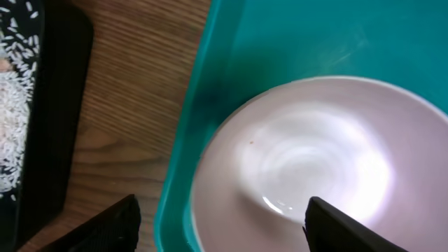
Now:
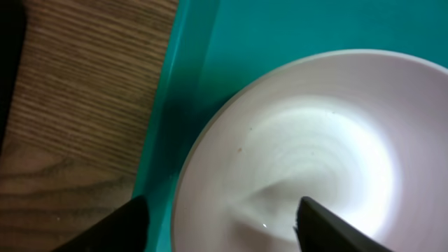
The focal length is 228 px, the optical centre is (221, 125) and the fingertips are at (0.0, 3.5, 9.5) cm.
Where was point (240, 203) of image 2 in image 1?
[247, 181]
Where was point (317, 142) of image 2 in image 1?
[317, 140]
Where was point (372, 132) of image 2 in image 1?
[368, 135]
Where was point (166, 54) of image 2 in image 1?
[196, 58]
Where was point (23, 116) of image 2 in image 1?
[91, 106]
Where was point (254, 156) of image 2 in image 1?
[263, 148]
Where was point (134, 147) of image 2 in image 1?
[169, 134]
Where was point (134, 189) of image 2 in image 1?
[169, 167]
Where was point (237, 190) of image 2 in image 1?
[246, 172]
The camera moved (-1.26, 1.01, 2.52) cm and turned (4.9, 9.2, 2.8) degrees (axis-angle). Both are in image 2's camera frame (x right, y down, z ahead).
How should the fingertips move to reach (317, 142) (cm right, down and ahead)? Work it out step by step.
In image 1: (317, 140)
Lens distortion: small
Without the rotation = (317, 140) rotated by (-4.9, -9.2, -2.8) degrees = (278, 155)
Parallax in x = 278 − 317 = -39 px
Pixels from centre = 278 − 221 = 57 px
Depth = (focal length × move right − pixels from centre × move ahead) / parallax = (228 × (-1.26) − 57 × 2.52) / (-39) = (-287.28 − 143.64) / (-39) = -430.92 / (-39) = 11.0 cm
Right of the camera = (x − centre x) × depth / focal length = (317 − 221) × 11.0 / 228 = 4.6 cm
Down from the camera = (y − centre y) × depth / focal length = (142 − 125) × 11.0 / 228 = 0.8 cm
From the fingertips = (right, down, depth) − fingertips = (4.6, 0.8, 11.0) − (0.0, 3.5, 9.5) = (4.6, -2.7, 1.5) cm
Would closing now pinch that exact spot? no
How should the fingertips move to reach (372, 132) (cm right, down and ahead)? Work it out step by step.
In image 1: (368, 135)
Lens distortion: small
Without the rotation = (368, 135) rotated by (-4.9, -9.2, -2.8) degrees = (322, 147)
Parallax in x = 322 − 372 = -50 px
Pixels from centre = 322 − 221 = 101 px
Depth = (focal length × move right − pixels from centre × move ahead) / parallax = (228 × (-1.26) − 101 × 2.52) / (-50) = (-287.28 − 254.52) / (-50) = -541.8 / (-50) = 10.8 cm
Right of the camera = (x − centre x) × depth / focal length = (372 − 221) × 10.8 / 228 = 7.2 cm
Down from the camera = (y − centre y) × depth / focal length = (132 − 125) × 10.8 / 228 = 0.3 cm
From the fingertips = (right, down, depth) − fingertips = (7.2, 0.3, 10.8) − (0.0, 3.5, 9.5) = (7.2, -3.2, 1.3) cm
Would closing now pinch that exact spot? no
